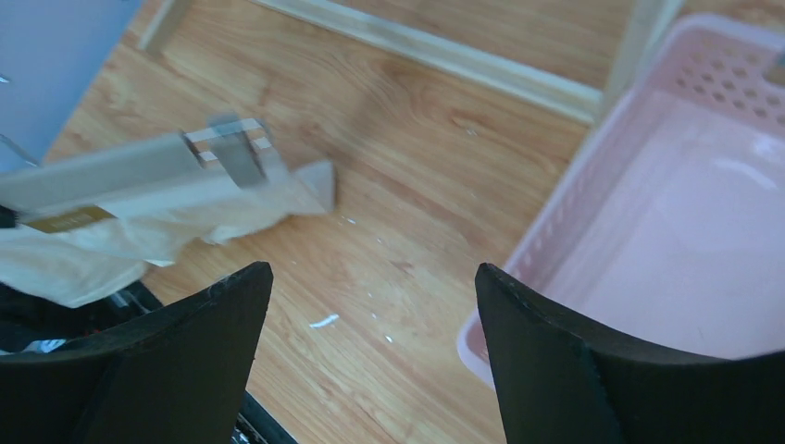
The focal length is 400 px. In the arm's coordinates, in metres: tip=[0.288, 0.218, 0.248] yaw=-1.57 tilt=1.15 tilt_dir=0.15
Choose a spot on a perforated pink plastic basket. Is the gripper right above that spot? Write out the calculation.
Perforated pink plastic basket: pixel (650, 249)
Where the gripper would land: (465, 302)
Gap right in the image ≈ 0.153 m
Gap up in the image ≈ 0.040 m
Image right, in the arm's axes = (cos(yaw), sin(yaw)) = (cos(-1.57), sin(-1.57)) = (0.001, -1.000)
Image up, in the arm's axes = (-sin(yaw), cos(yaw)) = (1.000, 0.001)
Move = gap right × image right + gap up × image up = 0.153 × (0.001, -1.000) + 0.040 × (1.000, 0.001) = (0.040, -0.153) m
Target = tip + move = (0.288, 0.218) + (0.040, -0.153) = (0.328, 0.065) m
Length of the move = √(0.040² + (-0.153)²) = 0.158 m
Lined up (within 0.02 m)? 0.158 ≥ 0.02, so no
